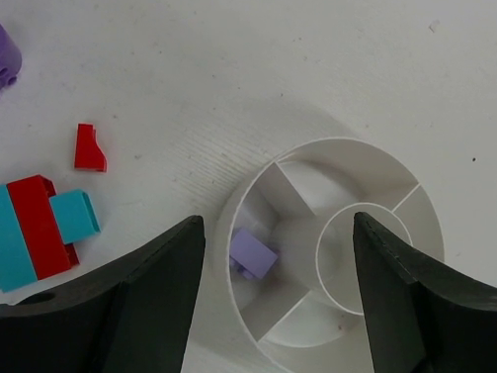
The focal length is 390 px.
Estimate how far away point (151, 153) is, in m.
0.299
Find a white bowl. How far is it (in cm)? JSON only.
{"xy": [304, 326], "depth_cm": 30.1}
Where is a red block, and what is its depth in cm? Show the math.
Location: (54, 257)
Edges: (27, 178), (58, 272)
Size in pixels = √((58 − 27)² + (272 − 178)²) = 99 px
Real size ≈ 6.2 cm
Distance from the camera = focal length × real size / size in pixels = 390 × 6.2 / 99 = 24.4 cm
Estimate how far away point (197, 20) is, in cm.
32.7
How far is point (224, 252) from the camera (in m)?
0.217
